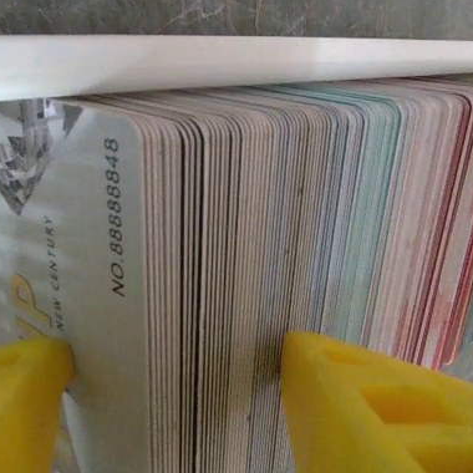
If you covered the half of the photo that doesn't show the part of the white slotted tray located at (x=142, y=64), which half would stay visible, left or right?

left

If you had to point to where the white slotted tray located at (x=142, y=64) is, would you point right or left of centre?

left

